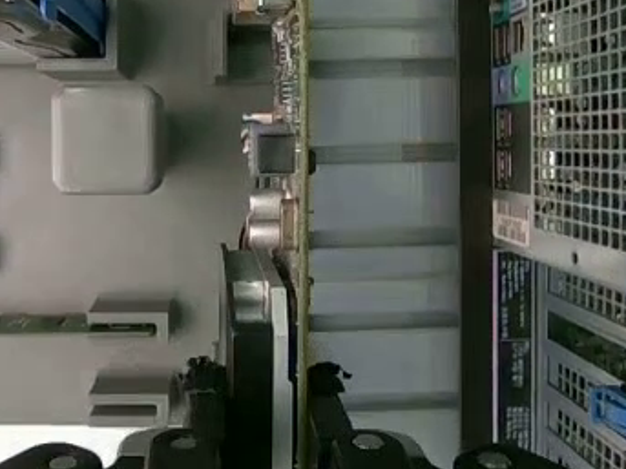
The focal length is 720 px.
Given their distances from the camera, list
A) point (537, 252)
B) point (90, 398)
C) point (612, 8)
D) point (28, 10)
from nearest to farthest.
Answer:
point (28, 10) < point (612, 8) < point (537, 252) < point (90, 398)

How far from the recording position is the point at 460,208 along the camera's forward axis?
33.3cm

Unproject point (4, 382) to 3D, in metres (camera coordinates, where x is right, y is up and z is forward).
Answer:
(-0.144, -0.070, 0.327)

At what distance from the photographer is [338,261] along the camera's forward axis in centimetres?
34.5

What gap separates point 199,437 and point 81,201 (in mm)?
231

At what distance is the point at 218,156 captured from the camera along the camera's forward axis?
32.7 cm

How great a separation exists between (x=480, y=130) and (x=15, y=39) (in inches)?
7.97

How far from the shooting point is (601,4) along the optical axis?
0.773 ft

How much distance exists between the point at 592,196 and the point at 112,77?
19.1 centimetres

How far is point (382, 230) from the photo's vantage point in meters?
0.345

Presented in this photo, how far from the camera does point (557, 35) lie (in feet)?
0.871

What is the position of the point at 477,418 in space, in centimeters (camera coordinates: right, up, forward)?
(7.4, -8.4, 34.9)

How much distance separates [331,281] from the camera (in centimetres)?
34.6

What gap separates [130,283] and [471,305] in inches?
6.14

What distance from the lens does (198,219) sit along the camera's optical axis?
329mm

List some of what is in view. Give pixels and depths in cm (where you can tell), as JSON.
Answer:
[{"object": "gpu", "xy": [281, 93]}, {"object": "open computer case", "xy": [610, 93], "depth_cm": 23.3}, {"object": "grey holder tray", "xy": [163, 265], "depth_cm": 33.0}]

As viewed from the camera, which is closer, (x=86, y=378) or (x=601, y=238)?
(x=601, y=238)

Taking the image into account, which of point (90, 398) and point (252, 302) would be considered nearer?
point (252, 302)
